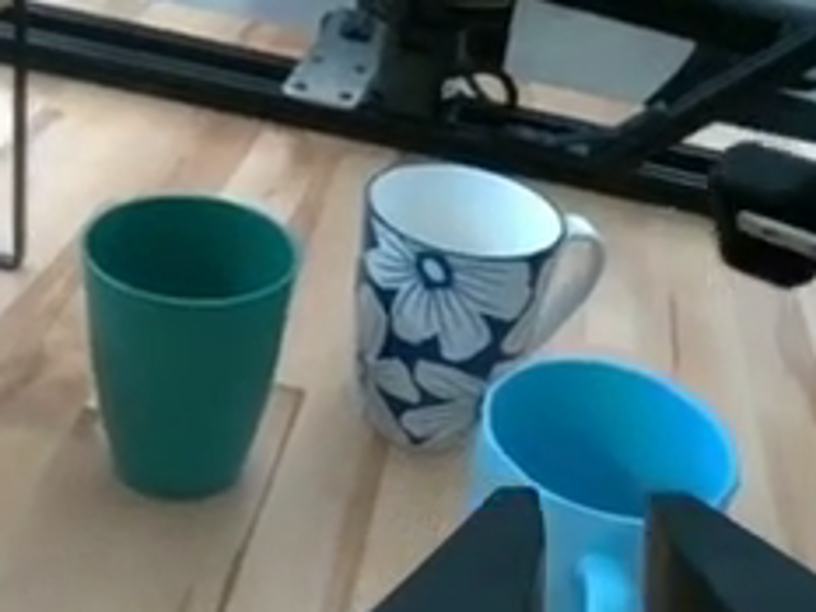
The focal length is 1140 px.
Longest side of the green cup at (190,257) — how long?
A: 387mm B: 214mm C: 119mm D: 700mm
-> C
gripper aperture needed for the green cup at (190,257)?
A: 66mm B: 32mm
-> A
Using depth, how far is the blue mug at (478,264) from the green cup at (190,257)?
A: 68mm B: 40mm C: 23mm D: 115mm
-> D
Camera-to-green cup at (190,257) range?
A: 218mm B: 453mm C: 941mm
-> B
